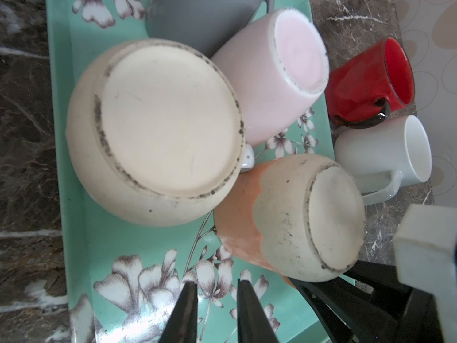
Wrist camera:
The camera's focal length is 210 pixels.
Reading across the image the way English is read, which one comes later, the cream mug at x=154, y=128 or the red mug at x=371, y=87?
the red mug
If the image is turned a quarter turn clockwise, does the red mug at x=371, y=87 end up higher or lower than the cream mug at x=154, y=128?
lower
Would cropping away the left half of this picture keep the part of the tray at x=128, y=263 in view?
no
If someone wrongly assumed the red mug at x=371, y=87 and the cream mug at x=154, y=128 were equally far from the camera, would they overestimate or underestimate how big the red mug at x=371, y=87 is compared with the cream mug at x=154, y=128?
underestimate
